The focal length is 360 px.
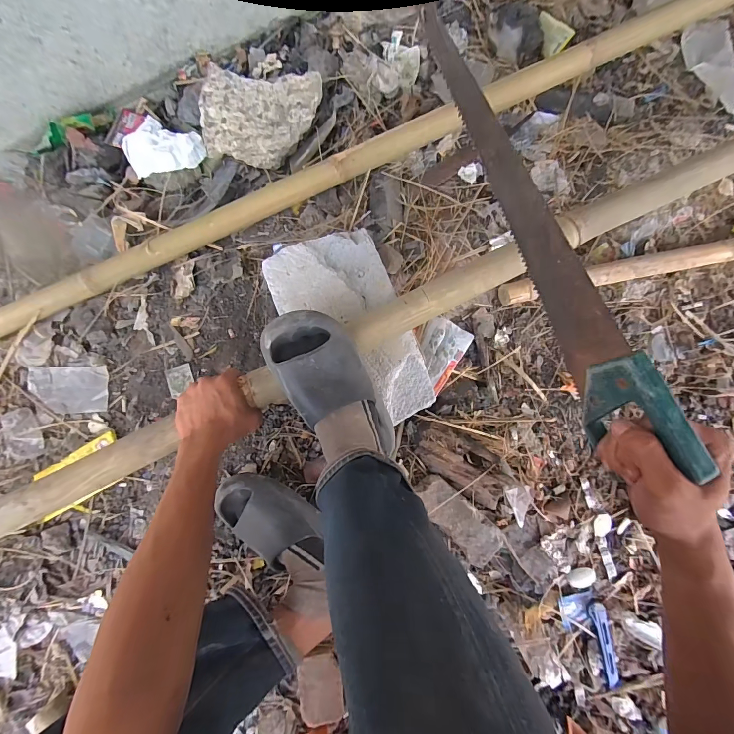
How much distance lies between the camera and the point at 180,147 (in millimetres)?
713

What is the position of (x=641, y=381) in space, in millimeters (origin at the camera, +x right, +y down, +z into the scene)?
(212, 11, 276)

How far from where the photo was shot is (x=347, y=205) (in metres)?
0.729

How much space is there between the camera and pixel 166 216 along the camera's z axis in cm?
72.1

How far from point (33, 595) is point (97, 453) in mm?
294

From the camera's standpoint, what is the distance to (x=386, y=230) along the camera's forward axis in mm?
693

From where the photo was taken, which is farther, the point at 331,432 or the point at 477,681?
the point at 331,432

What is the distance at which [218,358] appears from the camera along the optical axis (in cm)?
68.1

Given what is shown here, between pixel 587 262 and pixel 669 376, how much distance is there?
0.270 m

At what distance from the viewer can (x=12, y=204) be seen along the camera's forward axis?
0.727 metres

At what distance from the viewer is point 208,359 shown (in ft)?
2.225

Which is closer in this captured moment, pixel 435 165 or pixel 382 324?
pixel 382 324

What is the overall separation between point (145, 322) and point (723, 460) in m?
0.833

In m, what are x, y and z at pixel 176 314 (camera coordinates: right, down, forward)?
(-0.374, -0.104, 0.702)

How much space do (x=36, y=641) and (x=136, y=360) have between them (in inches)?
18.93

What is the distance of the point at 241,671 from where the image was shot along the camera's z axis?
1.411 feet

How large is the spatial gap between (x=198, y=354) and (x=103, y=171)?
0.436 meters

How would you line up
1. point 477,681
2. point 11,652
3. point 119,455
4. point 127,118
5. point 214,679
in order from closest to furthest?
1. point 477,681
2. point 214,679
3. point 119,455
4. point 11,652
5. point 127,118

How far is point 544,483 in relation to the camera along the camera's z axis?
644 mm

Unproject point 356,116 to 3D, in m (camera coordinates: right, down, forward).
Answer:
(-0.022, -0.523, 0.746)

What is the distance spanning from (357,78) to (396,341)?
0.572 m

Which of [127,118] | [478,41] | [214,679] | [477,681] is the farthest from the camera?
[478,41]
